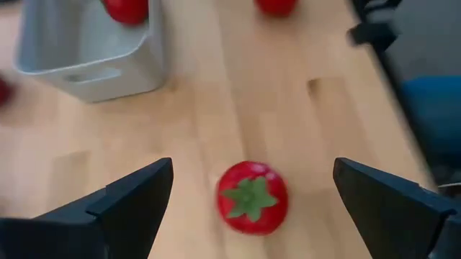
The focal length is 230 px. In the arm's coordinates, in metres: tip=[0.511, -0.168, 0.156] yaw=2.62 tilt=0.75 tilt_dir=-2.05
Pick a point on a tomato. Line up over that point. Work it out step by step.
Tomato: pixel (128, 11)
Going straight down, the gripper lands at: (248, 204)
Error right in the picture: about -0.149 m
Error up in the picture: about 0.236 m
Picture right, in the arm's axes = (cos(yaw), sin(yaw)) = (cos(2.62), sin(2.62)) = (-0.867, 0.498)
Picture up, in the arm's axes = (-sin(yaw), cos(yaw)) = (-0.498, -0.867)
Move = error right * picture right + error up * picture up = -0.149 * (-0.867, 0.498) + 0.236 * (-0.498, -0.867) = (0.012, -0.279) m
New position = tip + move = (0.511, -0.168) + (0.012, -0.279) = (0.523, -0.447) m
Distance to move = sqrt(0.012^2 + (-0.279)^2) = 0.279 m
Lined up to begin with (within 0.02 m)? 0.279 >= 0.02, so no
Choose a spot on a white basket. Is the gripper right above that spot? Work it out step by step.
White basket: pixel (120, 65)
Going straight down, the gripper lands at: (248, 204)
Error right in the picture: about -0.129 m
Error up in the picture: about 0.131 m
Picture right, in the arm's axes = (cos(yaw), sin(yaw)) = (cos(2.62), sin(2.62)) = (-0.867, 0.498)
Picture up, in the arm's axes = (-sin(yaw), cos(yaw)) = (-0.498, -0.867)
Move = error right * picture right + error up * picture up = -0.129 * (-0.867, 0.498) + 0.131 * (-0.498, -0.867) = (0.047, -0.178) m
New position = tip + move = (0.511, -0.168) + (0.047, -0.178) = (0.558, -0.346) m
Distance to move = sqrt(0.047^2 + (-0.178)^2) = 0.184 m
Lined up (within 0.02 m)? 0.184 >= 0.02, so no
